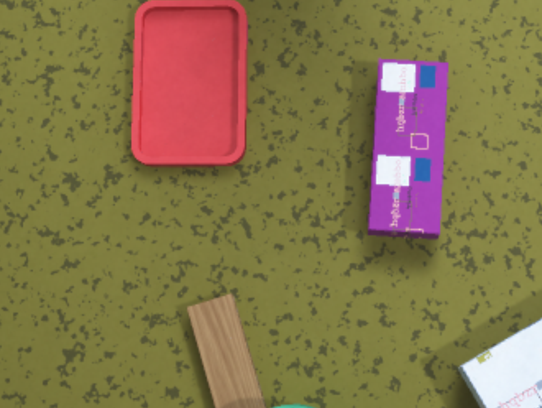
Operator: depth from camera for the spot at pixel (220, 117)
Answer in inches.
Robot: 44.6
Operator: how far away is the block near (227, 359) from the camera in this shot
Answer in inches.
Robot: 42.8
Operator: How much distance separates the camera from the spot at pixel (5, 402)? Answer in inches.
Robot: 43.9
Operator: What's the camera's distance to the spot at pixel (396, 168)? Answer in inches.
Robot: 42.5
